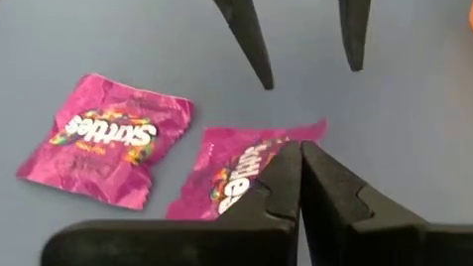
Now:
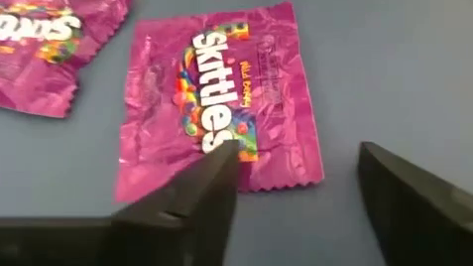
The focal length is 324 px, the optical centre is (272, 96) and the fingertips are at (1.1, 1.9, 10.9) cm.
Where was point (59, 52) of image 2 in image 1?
[140, 154]
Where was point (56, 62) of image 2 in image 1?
[137, 163]
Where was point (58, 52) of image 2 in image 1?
[139, 155]
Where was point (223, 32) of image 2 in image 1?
[268, 143]
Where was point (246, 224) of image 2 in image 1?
out of view
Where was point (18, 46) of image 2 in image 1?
[108, 148]
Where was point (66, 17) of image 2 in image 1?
[146, 125]
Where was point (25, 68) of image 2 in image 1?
[114, 168]
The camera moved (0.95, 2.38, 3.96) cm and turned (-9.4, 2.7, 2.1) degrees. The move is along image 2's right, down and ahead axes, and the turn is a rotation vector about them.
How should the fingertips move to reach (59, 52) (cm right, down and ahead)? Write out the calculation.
In image 1: (140, 154)
Lens distortion: small
With the camera's turn undone = (140, 154) rotated by (9.4, -2.7, -2.1) degrees = (126, 106)
Parallax in x = 126 - 59 = 67 px
Pixels from centre = 126 - 272 = -146 px
Depth = (focal length · move right - pixels from centre · move ahead) / parallax = (324 · 0.95 - (-146) · 3.96) / 67 = (307.8 - (-578.16)) / 67 = 885.96 / 67 = 13.2 cm
Right of the camera = (x - centre x) · depth / focal length = (59 - 272) · 13.2 / 324 = -8.7 cm
Down from the camera = (y - centre y) · depth / focal length = (52 - 96) · 13.2 / 324 = -1.8 cm
Offset = (right, down, depth) - fingertips = (-8.7, -1.8, 13.2) - (1.1, 1.9, 10.9) = (-9.8, -3.7, 2.3) cm
Would the fingertips close on that exact spot? no
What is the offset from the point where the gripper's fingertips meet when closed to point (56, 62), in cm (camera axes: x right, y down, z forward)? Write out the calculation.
In image 1: (137, 163)
Lens distortion: small
With the camera's turn undone = (137, 163) rotated by (9.4, -2.7, -2.1) degrees = (123, 115)
Parallax in x = 123 - 56 = 67 px
Pixels from centre = 123 - 272 = -149 px
Depth = (focal length · move right - pixels from centre · move ahead) / parallax = (324 · 0.95 - (-149) · 3.96) / 67 = (307.8 - (-590.04)) / 67 = 897.84 / 67 = 13.4 cm
Right of the camera = (x - centre x) · depth / focal length = (56 - 272) · 13.4 / 324 = -8.9 cm
Down from the camera = (y - centre y) · depth / focal length = (62 - 96) · 13.4 / 324 = -1.4 cm
Offset = (right, down, depth) - fingertips = (-8.9, -1.4, 13.4) - (1.1, 1.9, 10.9) = (-10.0, -3.3, 2.5) cm
Would the fingertips close on that exact spot? no
